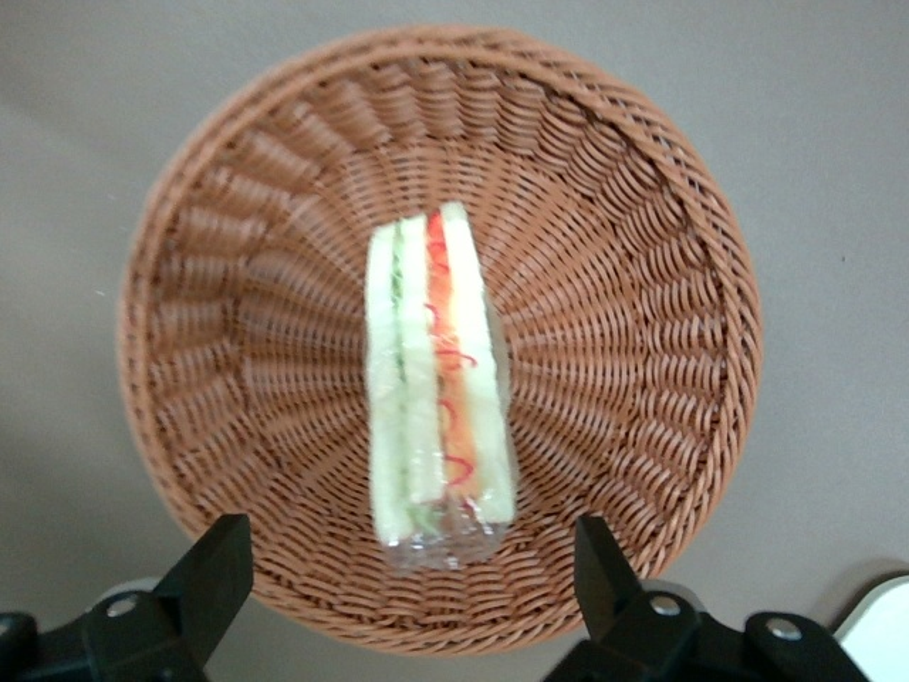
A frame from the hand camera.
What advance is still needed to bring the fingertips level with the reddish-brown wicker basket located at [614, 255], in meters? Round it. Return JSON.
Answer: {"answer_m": 0.13}
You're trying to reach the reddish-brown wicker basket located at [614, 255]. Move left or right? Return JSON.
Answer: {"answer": "right"}
